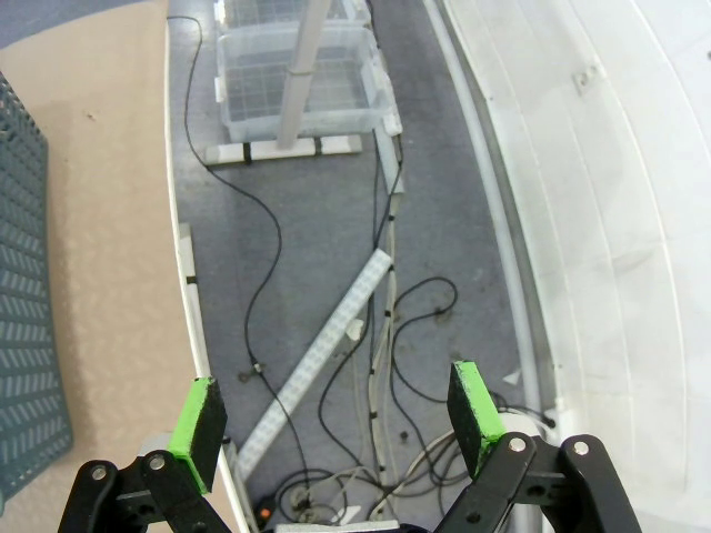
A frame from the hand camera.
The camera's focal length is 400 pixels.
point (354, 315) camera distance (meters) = 1.22
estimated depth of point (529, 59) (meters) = 1.11
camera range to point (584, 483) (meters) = 0.07
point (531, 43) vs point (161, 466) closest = point (161, 466)
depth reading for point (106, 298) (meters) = 0.27
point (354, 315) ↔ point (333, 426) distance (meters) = 0.34
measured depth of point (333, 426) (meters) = 1.15
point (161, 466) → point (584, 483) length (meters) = 0.10
